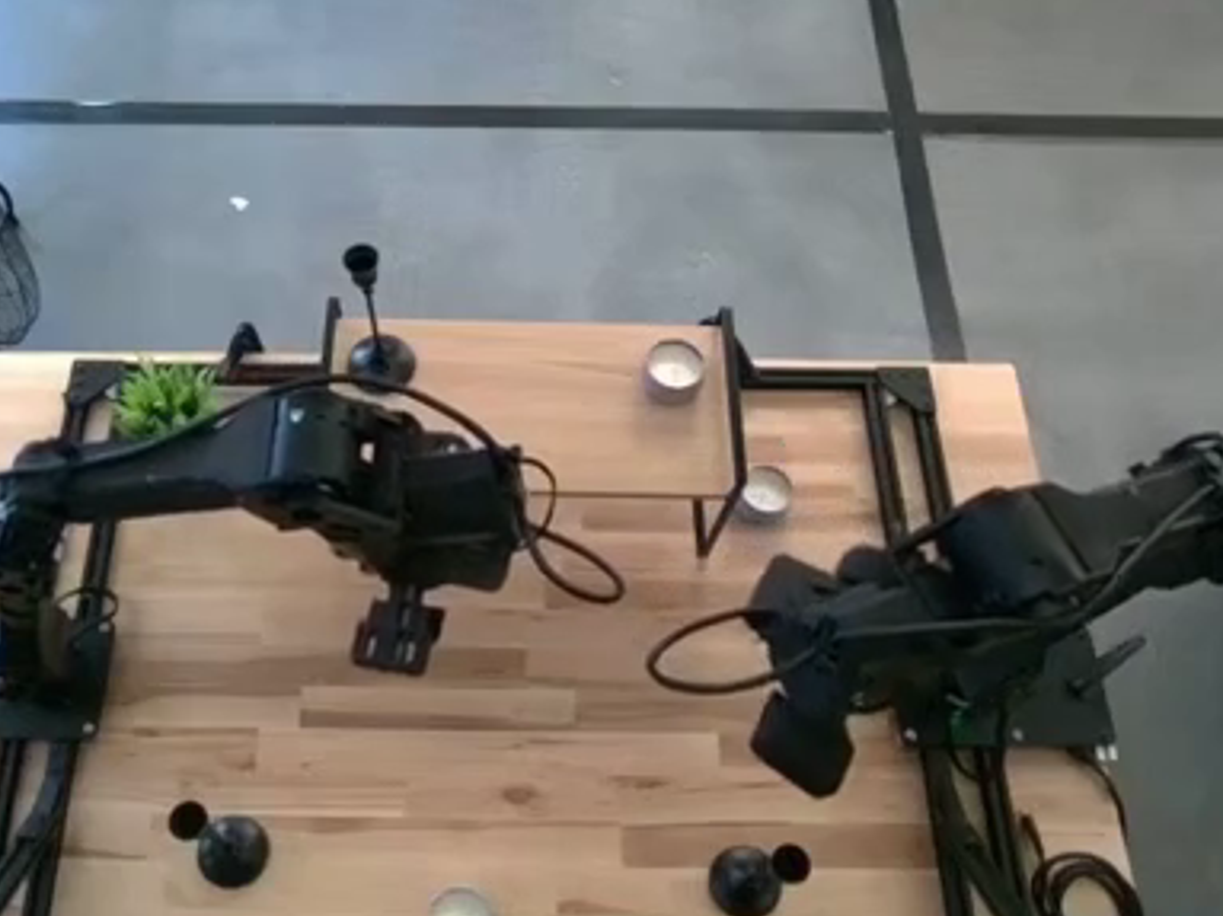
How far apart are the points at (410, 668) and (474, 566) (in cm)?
8.7
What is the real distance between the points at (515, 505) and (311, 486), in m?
0.137
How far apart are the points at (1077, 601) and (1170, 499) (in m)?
0.119
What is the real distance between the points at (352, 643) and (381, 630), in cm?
2.4
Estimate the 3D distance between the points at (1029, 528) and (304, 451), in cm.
39.0
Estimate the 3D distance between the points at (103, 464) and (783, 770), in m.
0.469
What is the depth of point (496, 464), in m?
0.617
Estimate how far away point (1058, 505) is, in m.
0.550
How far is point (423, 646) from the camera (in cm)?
71.8
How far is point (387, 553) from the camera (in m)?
0.671
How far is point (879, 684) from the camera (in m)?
0.564
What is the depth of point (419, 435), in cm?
75.7
